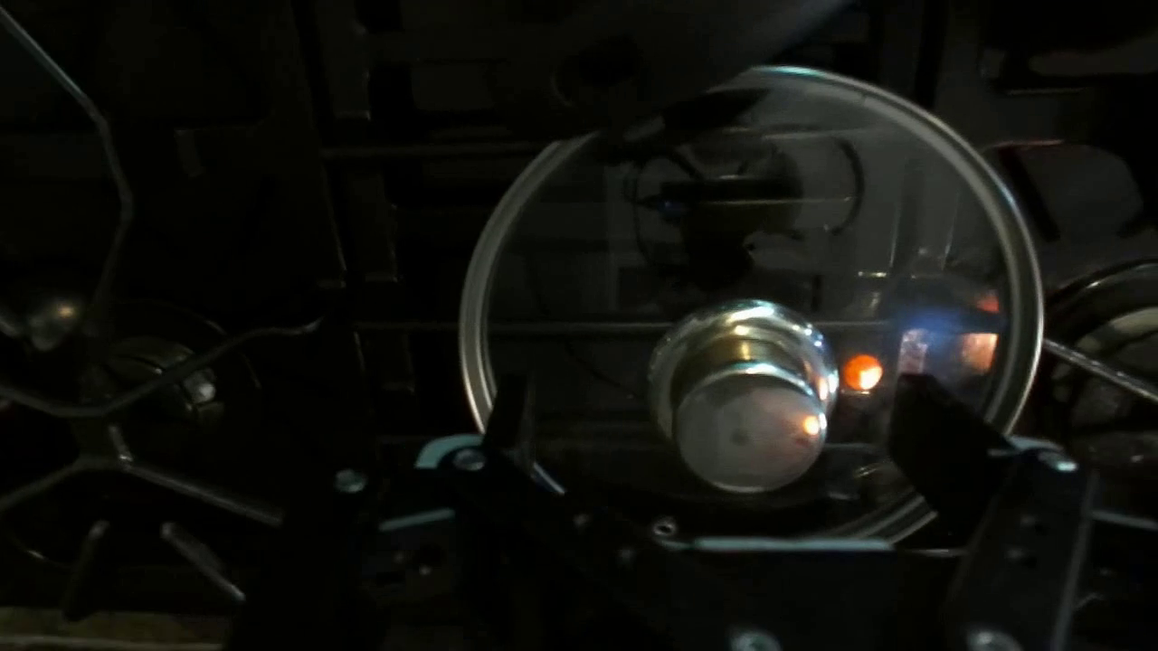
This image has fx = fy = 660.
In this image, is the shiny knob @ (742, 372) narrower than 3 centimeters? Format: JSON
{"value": false}
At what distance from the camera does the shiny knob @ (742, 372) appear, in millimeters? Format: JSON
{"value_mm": 183}
